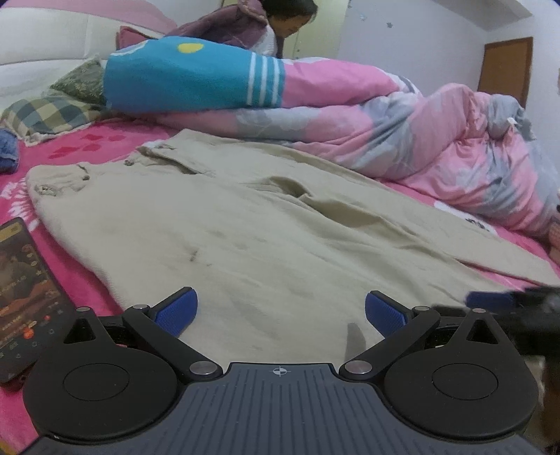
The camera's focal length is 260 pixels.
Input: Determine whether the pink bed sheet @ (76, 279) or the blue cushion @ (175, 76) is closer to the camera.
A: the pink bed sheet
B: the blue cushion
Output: A
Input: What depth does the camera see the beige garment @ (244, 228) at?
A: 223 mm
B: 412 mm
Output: A
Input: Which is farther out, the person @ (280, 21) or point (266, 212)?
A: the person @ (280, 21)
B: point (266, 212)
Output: A
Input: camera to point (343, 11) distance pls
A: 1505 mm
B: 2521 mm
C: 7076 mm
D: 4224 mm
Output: A
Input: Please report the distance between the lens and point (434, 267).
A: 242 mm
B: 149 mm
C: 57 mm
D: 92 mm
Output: A
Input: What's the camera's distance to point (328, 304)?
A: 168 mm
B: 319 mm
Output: A
